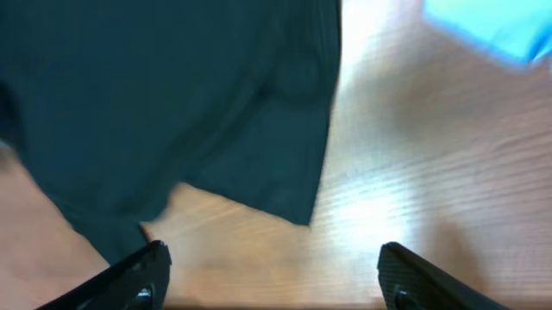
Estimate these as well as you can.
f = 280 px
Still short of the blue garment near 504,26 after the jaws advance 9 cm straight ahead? yes
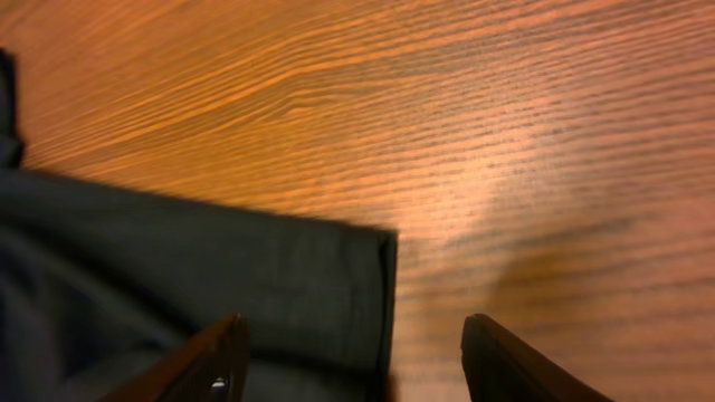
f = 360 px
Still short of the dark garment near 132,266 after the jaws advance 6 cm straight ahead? yes
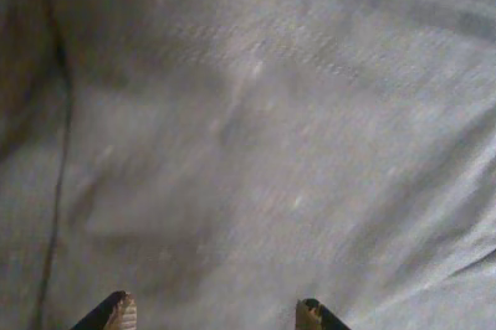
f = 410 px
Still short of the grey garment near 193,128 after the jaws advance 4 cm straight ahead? yes
